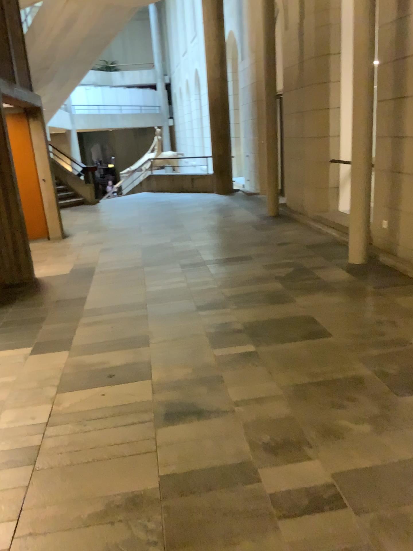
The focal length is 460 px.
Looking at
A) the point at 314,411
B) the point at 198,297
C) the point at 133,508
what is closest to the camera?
the point at 133,508

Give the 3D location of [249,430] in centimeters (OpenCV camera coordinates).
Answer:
(23, 84, 239)

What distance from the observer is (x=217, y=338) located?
11.5 feet

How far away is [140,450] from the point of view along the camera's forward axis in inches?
91.2

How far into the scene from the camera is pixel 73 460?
2271 millimetres

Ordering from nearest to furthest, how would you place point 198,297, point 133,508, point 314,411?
1. point 133,508
2. point 314,411
3. point 198,297

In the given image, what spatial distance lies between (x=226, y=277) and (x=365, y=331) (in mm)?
1779

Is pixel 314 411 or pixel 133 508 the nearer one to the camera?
pixel 133 508

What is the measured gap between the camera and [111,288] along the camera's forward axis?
4.86 m

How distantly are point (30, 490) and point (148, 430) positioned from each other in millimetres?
633

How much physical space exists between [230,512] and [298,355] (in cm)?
143

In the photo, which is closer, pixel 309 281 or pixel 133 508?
pixel 133 508

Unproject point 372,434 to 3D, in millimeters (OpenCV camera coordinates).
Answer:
(828, 822, 2289)

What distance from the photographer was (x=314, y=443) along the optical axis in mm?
2260

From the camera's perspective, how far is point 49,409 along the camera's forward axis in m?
2.73

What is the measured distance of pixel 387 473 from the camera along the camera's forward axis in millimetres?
2035

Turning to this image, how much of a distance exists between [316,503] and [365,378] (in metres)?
1.08

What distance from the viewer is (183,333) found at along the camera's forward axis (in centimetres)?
364

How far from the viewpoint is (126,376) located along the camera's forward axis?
3.05 meters

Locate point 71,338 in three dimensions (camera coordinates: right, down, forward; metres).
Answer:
(-1.09, 0.56, 3.74)

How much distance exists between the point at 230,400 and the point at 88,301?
7.65ft

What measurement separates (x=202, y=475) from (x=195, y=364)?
42.5 inches
